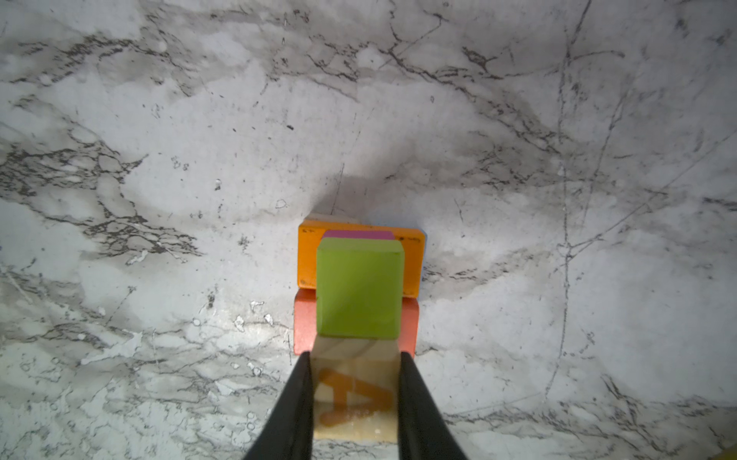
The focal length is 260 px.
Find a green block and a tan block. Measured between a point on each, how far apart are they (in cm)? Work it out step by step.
Green block: pixel (359, 265), depth ≈ 8.6 cm
Tan block: pixel (354, 366), depth ≈ 8.2 cm
Gap across the image ≈ 2.9 cm
Depth gap = 8.6 - 8.2 = 0.4 cm
Straight-line distance = √(gap across the image² + depth gap²) = √(2.9² + 0.4²) = 2.9 cm
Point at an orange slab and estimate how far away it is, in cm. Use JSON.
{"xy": [410, 237], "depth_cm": 11.6}
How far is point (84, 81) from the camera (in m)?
0.135
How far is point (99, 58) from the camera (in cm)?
13.2
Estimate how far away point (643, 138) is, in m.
0.132
